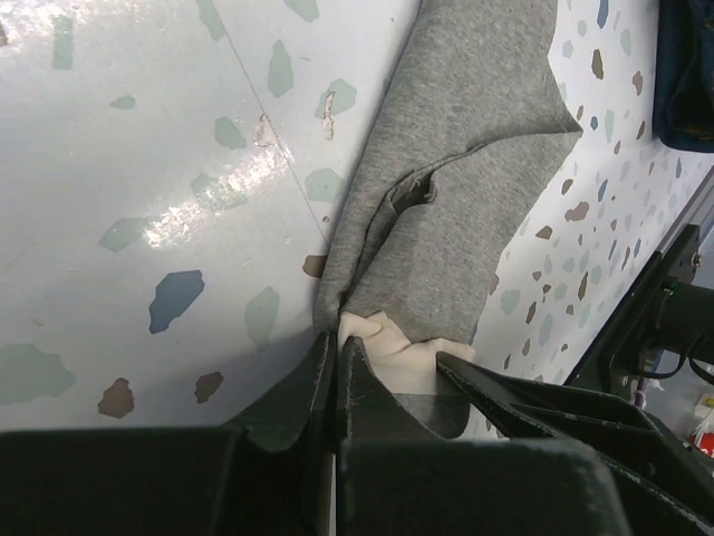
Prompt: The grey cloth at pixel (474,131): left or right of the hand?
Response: Right.

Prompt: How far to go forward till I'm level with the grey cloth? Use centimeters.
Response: 7.6 centimetres.

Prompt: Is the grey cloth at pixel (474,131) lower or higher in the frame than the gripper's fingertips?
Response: Higher.

